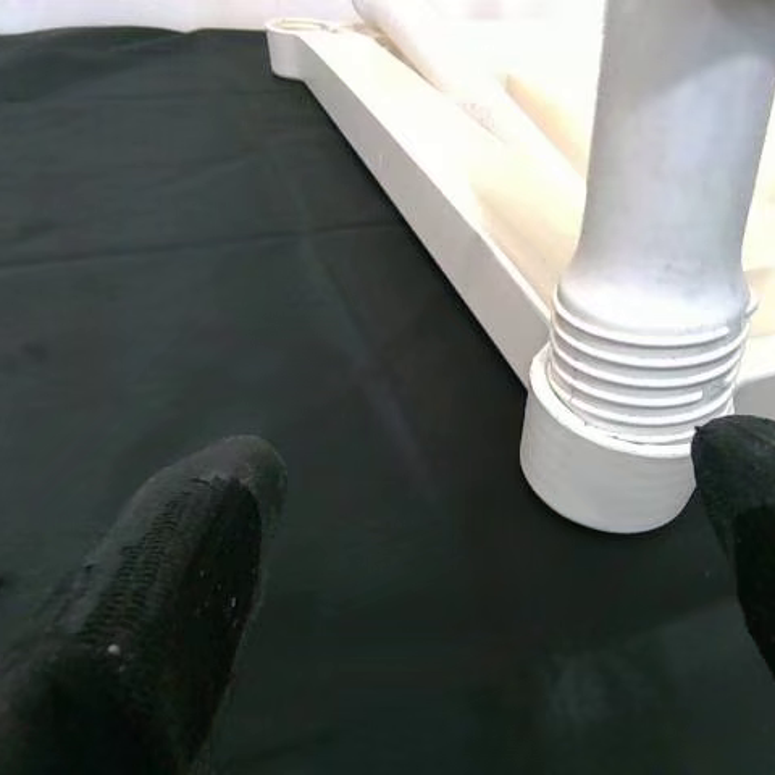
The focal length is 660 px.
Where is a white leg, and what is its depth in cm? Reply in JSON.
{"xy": [638, 364], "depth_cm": 15.3}
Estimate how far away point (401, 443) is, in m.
0.220
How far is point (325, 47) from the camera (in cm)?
42.1
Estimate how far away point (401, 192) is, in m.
0.309
